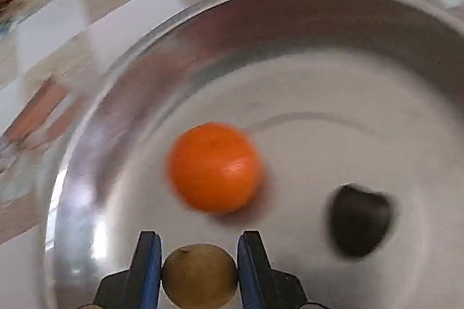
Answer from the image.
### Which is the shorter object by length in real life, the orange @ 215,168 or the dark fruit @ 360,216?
The dark fruit

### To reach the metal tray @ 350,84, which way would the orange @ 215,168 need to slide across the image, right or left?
Right

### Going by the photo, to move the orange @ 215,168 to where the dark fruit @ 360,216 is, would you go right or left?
Right

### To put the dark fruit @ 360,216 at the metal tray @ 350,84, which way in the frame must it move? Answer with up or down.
Up

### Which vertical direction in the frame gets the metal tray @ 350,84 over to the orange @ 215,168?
Down

